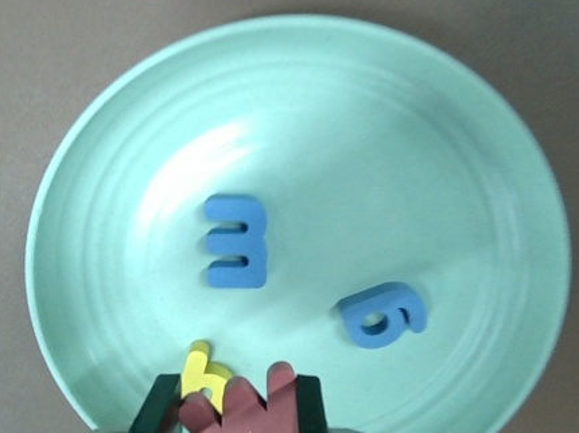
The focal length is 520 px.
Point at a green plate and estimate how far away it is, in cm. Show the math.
Position in the image: (389, 164)
Opposite edges: (36, 199), (568, 265)
Size in the image = √((568 - 36)² + (265 - 199)²) = 536 px
Actual size ≈ 19.1 cm
Depth = focal length · actual size / size in the image = 520 · 19.1 / 536 = 18.5 cm
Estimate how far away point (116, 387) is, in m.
0.219
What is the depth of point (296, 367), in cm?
22.6
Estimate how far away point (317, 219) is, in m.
0.206
